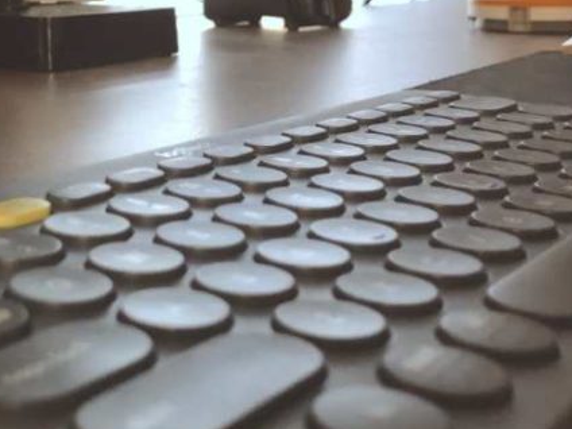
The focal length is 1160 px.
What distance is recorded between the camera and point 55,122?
20.8 inches

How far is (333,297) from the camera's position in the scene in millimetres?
234

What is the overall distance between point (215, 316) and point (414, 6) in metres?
1.22

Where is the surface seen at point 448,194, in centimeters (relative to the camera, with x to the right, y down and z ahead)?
(4, -1, 32)

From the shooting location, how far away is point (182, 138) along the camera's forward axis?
0.48m

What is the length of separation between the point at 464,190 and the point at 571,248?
2.3 inches

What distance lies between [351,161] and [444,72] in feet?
1.24

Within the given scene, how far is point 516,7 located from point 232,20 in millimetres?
255

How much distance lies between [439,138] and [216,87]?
9.9 inches

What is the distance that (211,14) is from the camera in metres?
1.08

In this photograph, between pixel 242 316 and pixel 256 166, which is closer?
pixel 242 316

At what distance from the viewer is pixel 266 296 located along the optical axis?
0.23 meters

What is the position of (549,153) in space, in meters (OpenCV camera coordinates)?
(0.09, -0.02, 0.40)

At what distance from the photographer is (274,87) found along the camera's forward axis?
65cm

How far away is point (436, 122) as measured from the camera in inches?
17.6

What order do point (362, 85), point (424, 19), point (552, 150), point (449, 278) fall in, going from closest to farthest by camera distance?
point (449, 278) → point (552, 150) → point (362, 85) → point (424, 19)

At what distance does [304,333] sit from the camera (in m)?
0.21

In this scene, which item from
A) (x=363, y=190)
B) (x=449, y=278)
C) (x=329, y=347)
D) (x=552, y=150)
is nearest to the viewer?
(x=329, y=347)

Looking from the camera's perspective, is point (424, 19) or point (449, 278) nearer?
point (449, 278)

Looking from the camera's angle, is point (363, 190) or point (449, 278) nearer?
point (449, 278)

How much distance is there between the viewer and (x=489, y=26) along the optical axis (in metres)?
1.06

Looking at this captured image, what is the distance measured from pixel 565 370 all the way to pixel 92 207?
5.0 inches

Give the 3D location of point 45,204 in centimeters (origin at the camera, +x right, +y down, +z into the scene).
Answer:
(-6, 0, 28)
